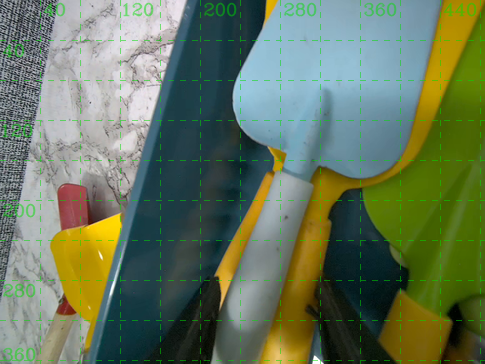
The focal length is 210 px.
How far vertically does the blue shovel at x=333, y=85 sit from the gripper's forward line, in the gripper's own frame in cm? up: 7.9 centimeters
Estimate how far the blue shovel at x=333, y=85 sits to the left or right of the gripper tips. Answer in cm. right: 2.4 centimeters
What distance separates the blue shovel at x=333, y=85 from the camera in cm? 8.0 centimeters
